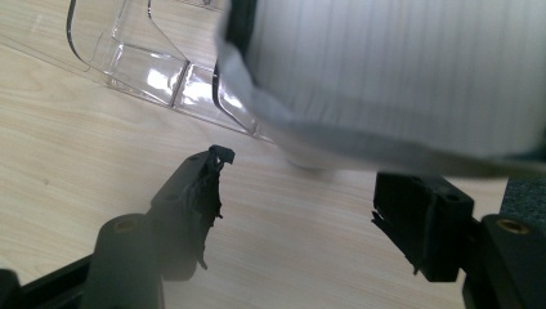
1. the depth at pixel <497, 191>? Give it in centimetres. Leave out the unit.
22.2
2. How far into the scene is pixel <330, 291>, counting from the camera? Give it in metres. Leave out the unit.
0.234
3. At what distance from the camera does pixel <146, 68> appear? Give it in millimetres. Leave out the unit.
265
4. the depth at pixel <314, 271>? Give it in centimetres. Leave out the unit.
23.6
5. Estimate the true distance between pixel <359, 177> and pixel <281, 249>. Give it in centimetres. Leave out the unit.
9.1
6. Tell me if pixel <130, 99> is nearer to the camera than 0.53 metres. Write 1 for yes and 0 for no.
1
